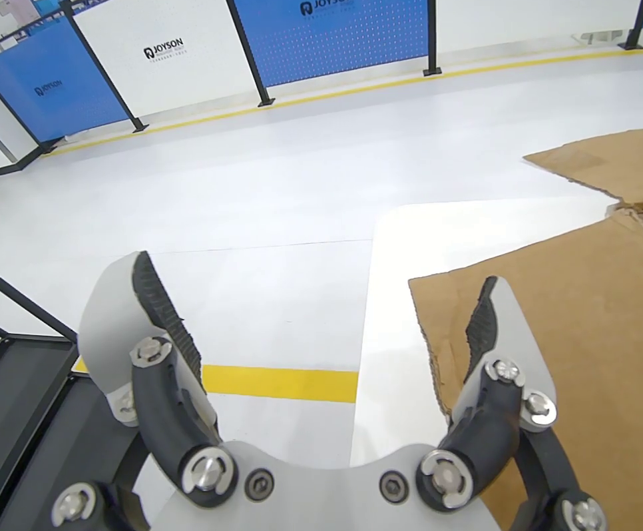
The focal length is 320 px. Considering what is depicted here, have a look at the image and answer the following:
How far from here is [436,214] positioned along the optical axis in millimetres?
419

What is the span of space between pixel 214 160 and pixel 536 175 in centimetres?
195.7

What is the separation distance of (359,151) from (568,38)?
1955 millimetres

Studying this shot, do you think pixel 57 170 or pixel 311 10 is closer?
pixel 311 10

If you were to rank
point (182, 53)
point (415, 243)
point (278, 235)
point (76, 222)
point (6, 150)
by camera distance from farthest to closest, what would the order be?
point (6, 150) → point (182, 53) → point (76, 222) → point (278, 235) → point (415, 243)

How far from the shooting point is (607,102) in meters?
1.699

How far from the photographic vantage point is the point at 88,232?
1.944m

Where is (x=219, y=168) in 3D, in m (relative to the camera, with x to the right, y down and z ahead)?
(-0.684, -0.646, 2.126)

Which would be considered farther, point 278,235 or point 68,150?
point 68,150

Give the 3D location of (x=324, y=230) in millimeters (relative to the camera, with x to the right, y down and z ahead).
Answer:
(15, -159, 1478)

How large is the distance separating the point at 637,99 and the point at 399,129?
135.9cm

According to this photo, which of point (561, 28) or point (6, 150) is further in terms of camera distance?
point (6, 150)

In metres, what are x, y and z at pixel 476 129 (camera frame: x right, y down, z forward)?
(0.878, -0.771, 1.774)

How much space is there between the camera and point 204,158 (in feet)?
7.525

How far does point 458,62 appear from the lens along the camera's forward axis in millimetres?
2435

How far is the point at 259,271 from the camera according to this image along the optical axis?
139.0 centimetres

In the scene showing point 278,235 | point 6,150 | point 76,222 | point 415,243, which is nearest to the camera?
point 415,243

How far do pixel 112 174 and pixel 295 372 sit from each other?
7.862 feet

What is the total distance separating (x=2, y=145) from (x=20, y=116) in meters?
0.359

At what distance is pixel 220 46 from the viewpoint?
8.190 ft

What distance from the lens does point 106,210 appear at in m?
2.084

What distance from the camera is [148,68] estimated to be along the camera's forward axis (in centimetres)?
269.2

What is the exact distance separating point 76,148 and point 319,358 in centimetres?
362.7
